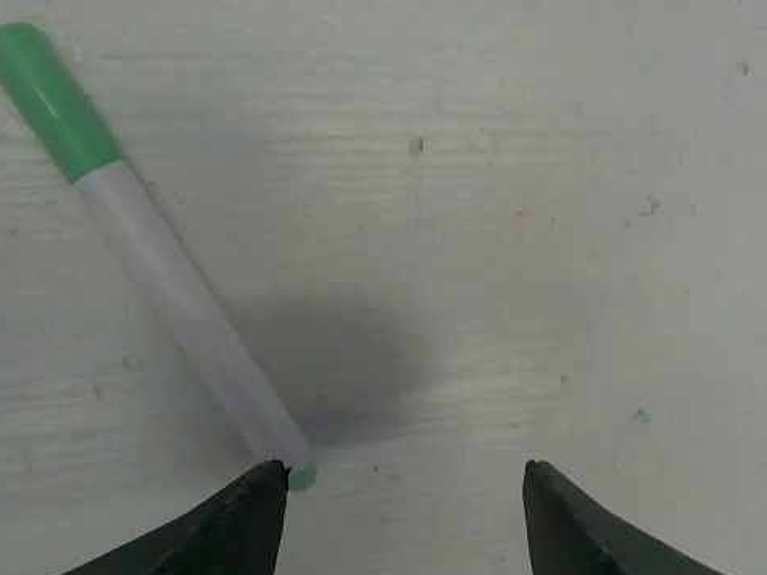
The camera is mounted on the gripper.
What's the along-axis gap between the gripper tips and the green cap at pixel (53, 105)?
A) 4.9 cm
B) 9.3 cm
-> A) 4.9 cm
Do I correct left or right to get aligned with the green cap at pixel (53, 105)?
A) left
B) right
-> A) left
